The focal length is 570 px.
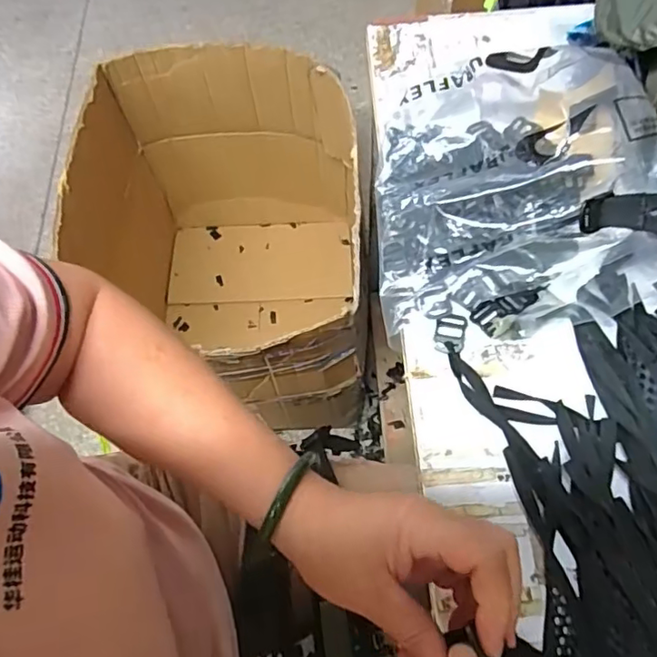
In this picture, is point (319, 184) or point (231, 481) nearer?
point (231, 481)

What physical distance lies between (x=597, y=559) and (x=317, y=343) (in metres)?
0.465

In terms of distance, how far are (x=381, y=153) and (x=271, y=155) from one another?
71.6 centimetres

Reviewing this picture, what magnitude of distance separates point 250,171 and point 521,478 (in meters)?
1.024

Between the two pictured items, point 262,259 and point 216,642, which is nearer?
point 216,642

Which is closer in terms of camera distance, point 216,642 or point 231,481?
point 231,481

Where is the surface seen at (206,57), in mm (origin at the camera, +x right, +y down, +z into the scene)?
(-213, -474, 1005)

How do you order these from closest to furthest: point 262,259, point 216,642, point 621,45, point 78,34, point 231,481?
point 231,481, point 216,642, point 621,45, point 262,259, point 78,34

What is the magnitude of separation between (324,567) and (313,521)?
24mm

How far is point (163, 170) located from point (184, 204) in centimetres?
11.3

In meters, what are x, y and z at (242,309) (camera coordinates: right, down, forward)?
(-0.201, -0.044, 1.345)

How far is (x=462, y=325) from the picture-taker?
50.3 centimetres

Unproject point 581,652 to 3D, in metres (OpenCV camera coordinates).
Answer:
(0.172, 0.220, 0.384)

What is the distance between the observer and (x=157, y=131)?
117.4cm

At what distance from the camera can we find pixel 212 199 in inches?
53.48

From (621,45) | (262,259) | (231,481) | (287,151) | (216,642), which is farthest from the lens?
(262,259)

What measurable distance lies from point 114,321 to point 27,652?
0.186 metres

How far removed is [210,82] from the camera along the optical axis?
1.059m

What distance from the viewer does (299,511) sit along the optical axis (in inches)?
12.14

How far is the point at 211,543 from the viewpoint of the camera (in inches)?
18.53

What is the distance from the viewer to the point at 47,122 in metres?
1.626

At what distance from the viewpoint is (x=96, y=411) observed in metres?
0.348

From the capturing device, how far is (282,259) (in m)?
1.396
